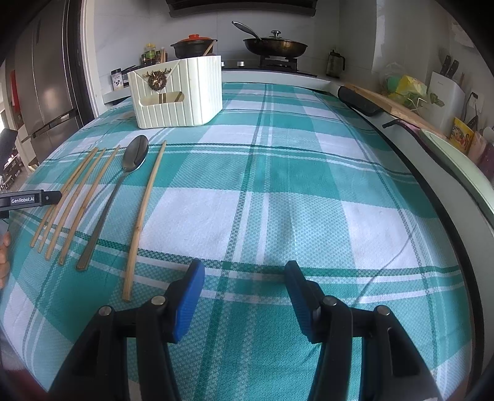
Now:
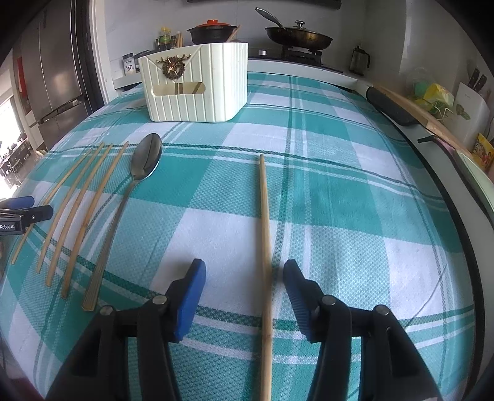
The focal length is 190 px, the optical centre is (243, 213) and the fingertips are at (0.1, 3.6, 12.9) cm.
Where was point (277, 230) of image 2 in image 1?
[239, 197]
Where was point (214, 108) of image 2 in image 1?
[192, 114]
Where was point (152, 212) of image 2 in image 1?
[140, 193]
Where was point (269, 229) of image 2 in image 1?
[232, 196]
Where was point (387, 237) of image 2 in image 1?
[345, 201]
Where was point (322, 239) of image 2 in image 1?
[278, 201]
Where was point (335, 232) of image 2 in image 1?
[290, 196]
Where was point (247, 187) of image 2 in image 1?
[217, 170]
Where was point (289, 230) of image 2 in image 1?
[250, 197]
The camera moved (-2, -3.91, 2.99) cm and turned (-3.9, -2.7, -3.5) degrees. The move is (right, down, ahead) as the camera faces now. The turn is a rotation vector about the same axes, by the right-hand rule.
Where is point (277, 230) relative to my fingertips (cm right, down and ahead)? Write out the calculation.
In image 1: (239, 197)
Lens distortion: small
Corrected for the turn = (239, 197) rotated by (3.9, 2.7, 3.5) degrees = (249, 184)
Shift in y = 184 - 230 = -46 px
Pixels from centre = 184 - 213 = -29 px
Depth = (focal length * move down - pixels from centre * move ahead) / shift = (190 * (-3.91) - (-29) * 2.99) / (-46) = (-742.9 - (-86.71)) / (-46) = -656.19 / (-46) = 14.3 cm
Right of the camera = (x - centre x) * depth / focal length = (277 - 243) * 14.3 / 190 = 2.6 cm
Down from the camera = (y - centre y) * depth / focal length = (230 - 213) * 14.3 / 190 = 1.3 cm
Offset = (right, down, depth) - fingertips = (2.6, 1.3, 14.3) - (0.1, 3.6, 12.9) = (2.5, -2.3, 1.4) cm
Would the fingertips close on that exact spot? no
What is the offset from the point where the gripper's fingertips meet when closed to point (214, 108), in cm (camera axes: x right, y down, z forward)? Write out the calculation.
In image 1: (192, 114)
Lens distortion: too large to triangulate
Estimated depth ≈ 24.0 cm
Right of the camera ≈ -4.2 cm
Down from the camera ≈ -15.0 cm
Offset = (right, down, depth) - fingertips = (-4.2, -15.0, 24.0) - (0.1, 3.6, 12.9) = (-4.3, -18.6, 11.1) cm
Would the fingertips close on that exact spot? no
